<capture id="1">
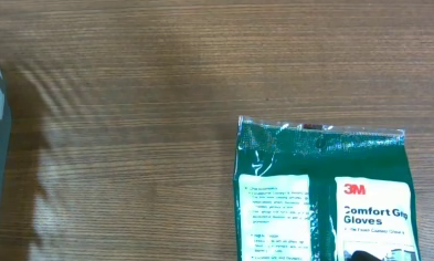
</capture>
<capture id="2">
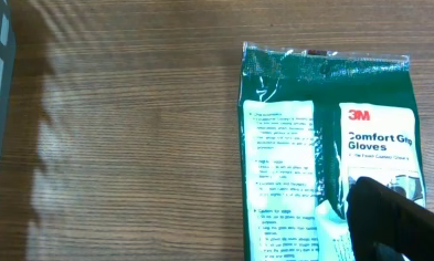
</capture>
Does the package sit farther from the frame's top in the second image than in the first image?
No.
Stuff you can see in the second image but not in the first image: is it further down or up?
Down.
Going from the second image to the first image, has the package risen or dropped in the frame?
Dropped.
